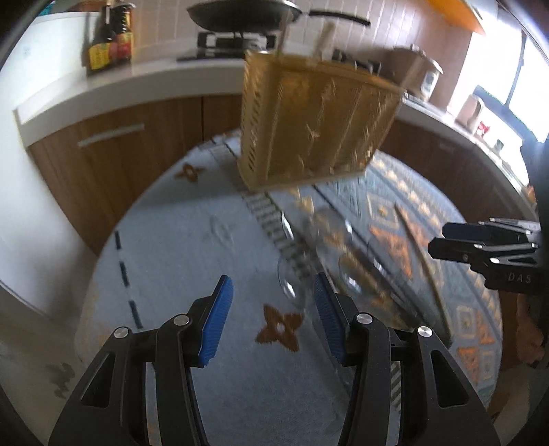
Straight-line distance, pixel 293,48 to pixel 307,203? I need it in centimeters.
82.7
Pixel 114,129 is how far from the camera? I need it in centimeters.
25.4
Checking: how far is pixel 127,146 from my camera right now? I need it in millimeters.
291
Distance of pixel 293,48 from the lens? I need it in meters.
0.642
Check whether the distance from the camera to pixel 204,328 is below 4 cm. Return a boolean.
false
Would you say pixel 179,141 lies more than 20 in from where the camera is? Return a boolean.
false
